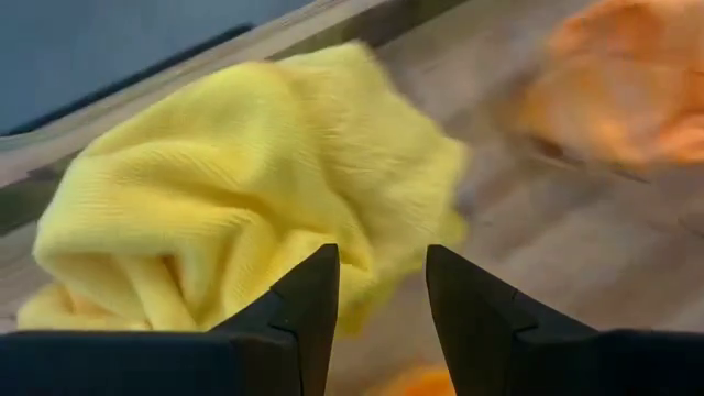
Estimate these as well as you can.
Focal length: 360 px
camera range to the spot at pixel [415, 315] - 25.5 cm
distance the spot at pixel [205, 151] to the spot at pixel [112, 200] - 3.7 cm
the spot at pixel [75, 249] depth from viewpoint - 12.9 cm
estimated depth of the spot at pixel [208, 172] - 14.0 cm
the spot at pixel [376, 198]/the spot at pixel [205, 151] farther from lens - the spot at pixel [376, 198]
